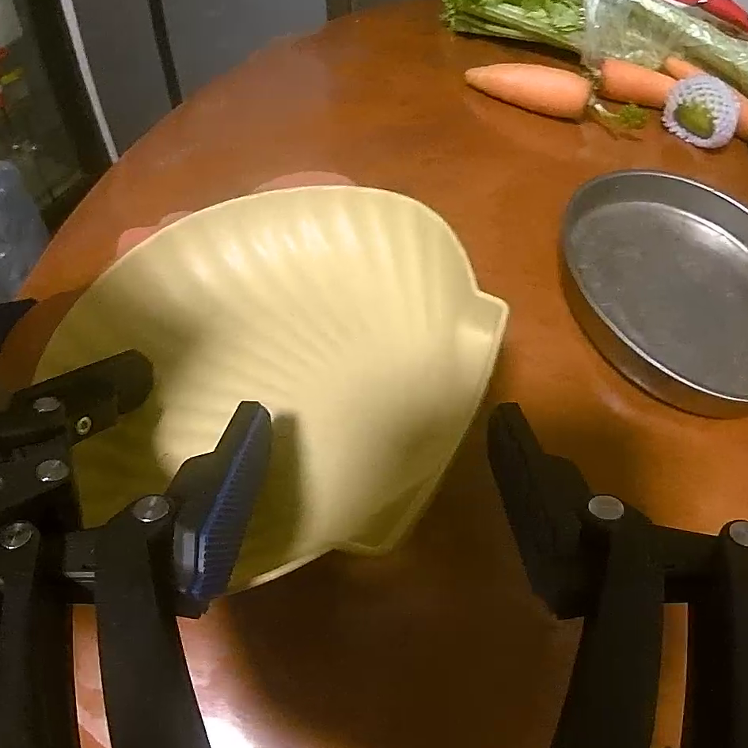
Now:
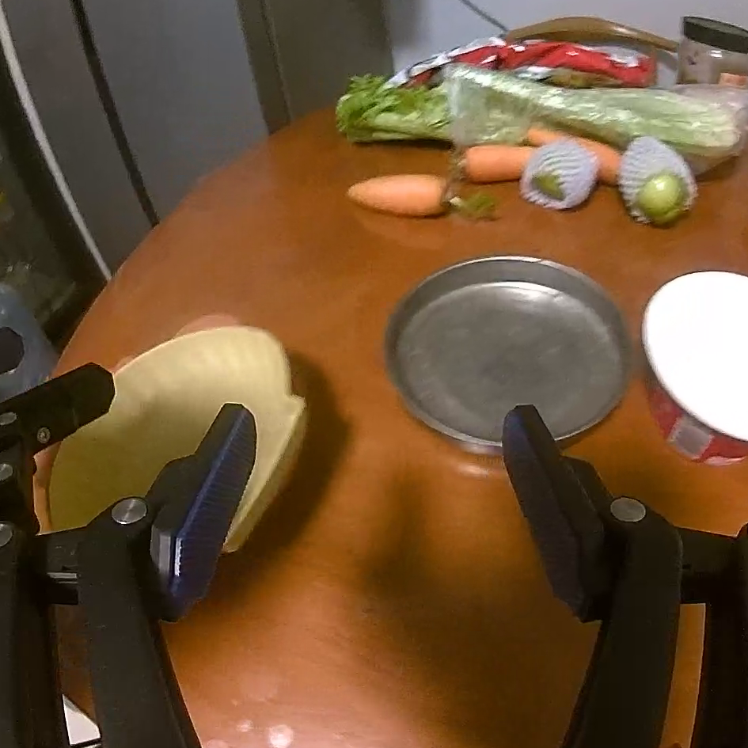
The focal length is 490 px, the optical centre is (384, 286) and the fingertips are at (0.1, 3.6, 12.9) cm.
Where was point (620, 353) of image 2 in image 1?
out of view
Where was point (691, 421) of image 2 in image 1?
out of view
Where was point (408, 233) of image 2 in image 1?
[538, 133]
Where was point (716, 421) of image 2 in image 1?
out of view
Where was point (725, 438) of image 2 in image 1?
out of view
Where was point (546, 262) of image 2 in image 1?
[721, 195]
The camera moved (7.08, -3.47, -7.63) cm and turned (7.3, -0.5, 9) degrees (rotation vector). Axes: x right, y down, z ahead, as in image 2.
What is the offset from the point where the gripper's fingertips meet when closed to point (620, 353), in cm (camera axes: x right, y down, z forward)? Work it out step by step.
In image 1: out of view, so can't triangulate
Estimated depth ≈ 24.8 cm
Right of the camera ≈ 13.2 cm
Down from the camera ≈ 3.7 cm
Offset = (right, down, depth) - fingertips = (13.2, 3.7, 24.8) - (0.1, 3.6, 12.9) = (13.1, 0.1, 11.9) cm
Between the fingers? no
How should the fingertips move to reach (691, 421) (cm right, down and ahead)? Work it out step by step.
In image 1: out of view, so can't triangulate
Estimated depth ≈ 18.2 cm
Right of the camera ≈ 13.8 cm
Down from the camera ≈ 6.1 cm
Offset = (right, down, depth) - fingertips = (13.8, 6.1, 18.2) - (0.1, 3.6, 12.9) = (13.7, 2.5, 5.3) cm
Between the fingers? no
